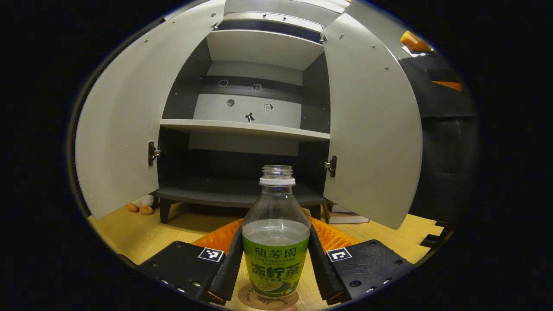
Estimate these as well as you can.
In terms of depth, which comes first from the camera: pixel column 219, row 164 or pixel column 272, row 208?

Pixel column 272, row 208.

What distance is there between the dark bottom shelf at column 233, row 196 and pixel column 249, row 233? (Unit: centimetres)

About 26.3 centimetres.

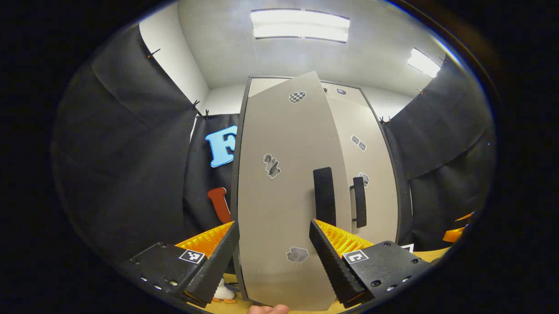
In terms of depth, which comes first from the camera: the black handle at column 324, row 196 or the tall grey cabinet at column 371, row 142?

The black handle.

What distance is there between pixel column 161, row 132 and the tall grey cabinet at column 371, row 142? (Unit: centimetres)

About 113.4 centimetres.

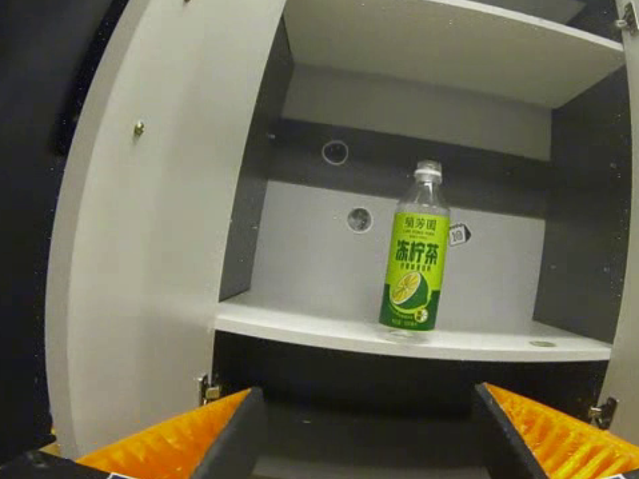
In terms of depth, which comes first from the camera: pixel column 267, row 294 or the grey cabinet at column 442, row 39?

The grey cabinet at column 442, row 39.

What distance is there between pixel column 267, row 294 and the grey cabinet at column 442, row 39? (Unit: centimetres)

About 51.6 centimetres.

